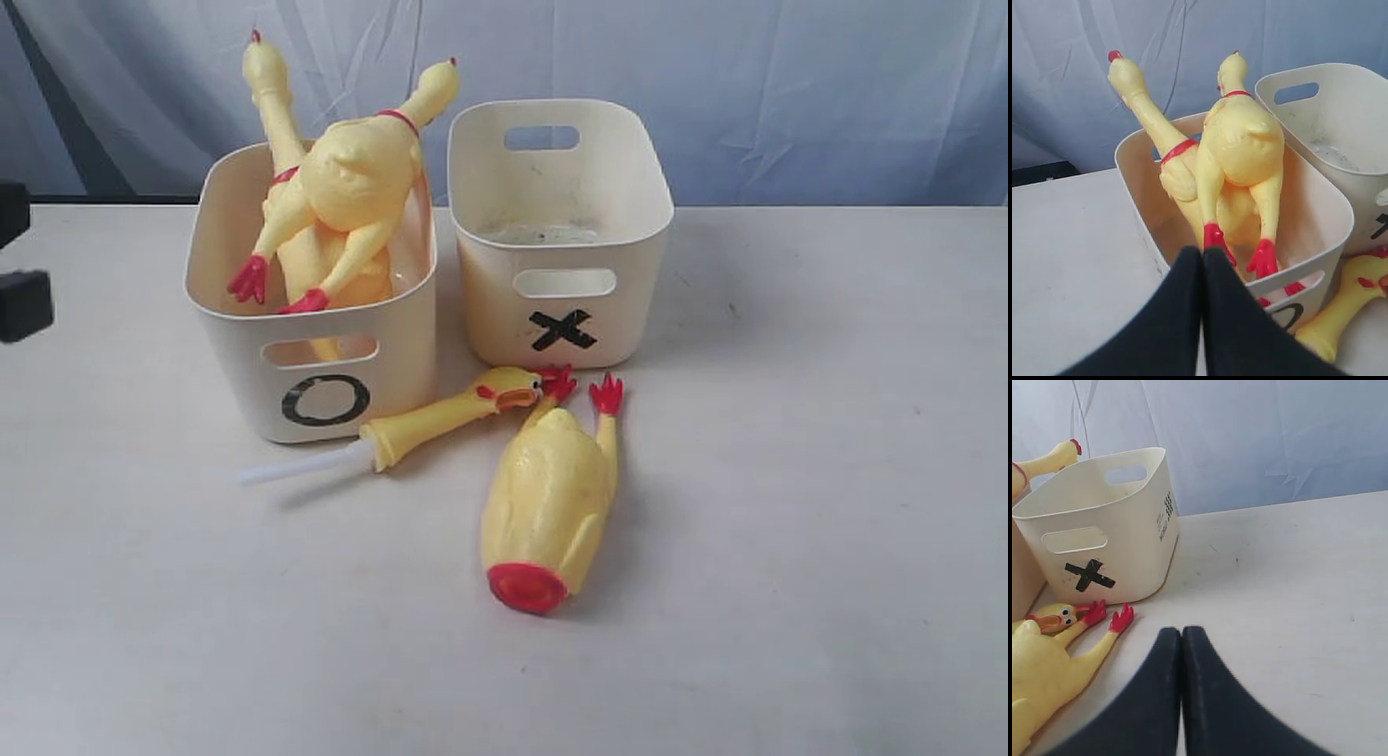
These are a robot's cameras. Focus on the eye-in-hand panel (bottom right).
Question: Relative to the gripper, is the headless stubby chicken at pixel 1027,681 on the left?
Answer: Yes.

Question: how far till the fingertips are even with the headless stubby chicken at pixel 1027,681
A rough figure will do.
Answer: 17 cm.

